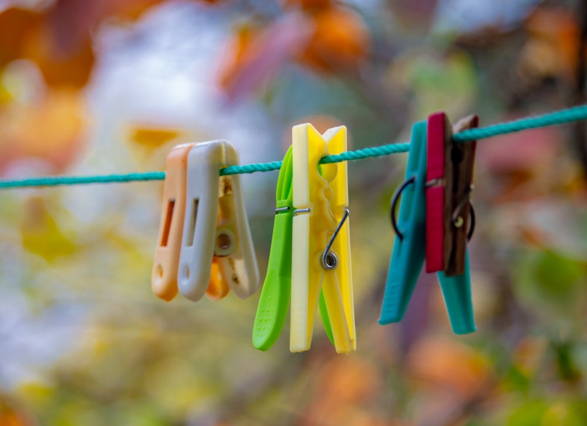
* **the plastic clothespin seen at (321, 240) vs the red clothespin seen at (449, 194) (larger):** the plastic clothespin
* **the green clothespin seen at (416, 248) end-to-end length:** 3in
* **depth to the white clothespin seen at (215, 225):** 13in
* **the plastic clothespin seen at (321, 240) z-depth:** 13in
